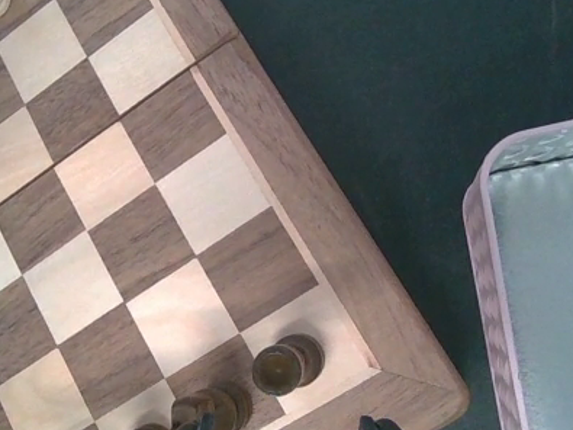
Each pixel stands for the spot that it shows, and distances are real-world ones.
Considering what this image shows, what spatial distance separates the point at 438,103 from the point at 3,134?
0.533ft

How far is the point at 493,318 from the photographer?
0.525 ft

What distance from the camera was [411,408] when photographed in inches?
6.64

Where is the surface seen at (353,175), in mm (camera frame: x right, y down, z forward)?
(24, -14, 209)

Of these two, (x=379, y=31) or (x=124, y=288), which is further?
(x=379, y=31)

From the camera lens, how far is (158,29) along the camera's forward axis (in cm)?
20.6

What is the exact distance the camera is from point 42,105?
0.698 feet

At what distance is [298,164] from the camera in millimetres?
188

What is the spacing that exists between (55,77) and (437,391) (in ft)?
0.570

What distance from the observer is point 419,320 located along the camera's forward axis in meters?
0.173

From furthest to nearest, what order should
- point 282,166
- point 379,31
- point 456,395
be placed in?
point 379,31, point 282,166, point 456,395

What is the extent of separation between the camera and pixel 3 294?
0.204 meters

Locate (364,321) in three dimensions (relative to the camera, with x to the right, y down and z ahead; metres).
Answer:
(0.024, 0.033, 0.176)

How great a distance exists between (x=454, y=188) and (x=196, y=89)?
0.096 metres

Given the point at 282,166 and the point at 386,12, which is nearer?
the point at 282,166

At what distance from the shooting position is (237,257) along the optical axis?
18.7cm

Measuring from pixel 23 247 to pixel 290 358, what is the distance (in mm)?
116

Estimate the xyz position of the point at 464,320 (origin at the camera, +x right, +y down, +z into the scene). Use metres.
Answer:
(0.061, 0.036, 0.193)

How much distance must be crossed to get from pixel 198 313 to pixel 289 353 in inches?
1.95

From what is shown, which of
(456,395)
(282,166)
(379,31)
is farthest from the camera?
(379,31)

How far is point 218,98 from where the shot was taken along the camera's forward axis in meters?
0.197

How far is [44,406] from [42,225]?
0.065 m

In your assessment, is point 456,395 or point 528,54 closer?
point 456,395
